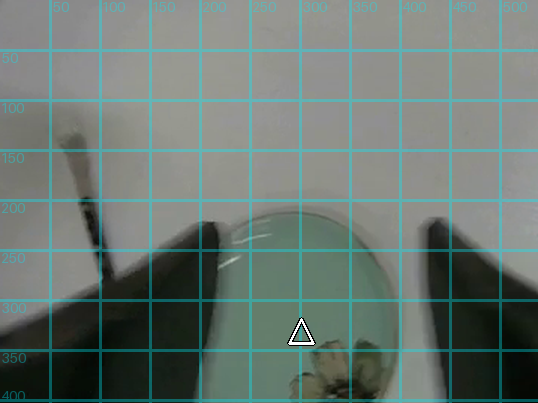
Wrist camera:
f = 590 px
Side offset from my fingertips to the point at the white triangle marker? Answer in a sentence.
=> The sideways correction needed to align the end effector with the point at the white triangle marker is 1.1 inches to the left.
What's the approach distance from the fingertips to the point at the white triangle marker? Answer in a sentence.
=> In the pointing direction, the distance still to close between the jaws and the point at the white triangle marker is 4.8 inches.
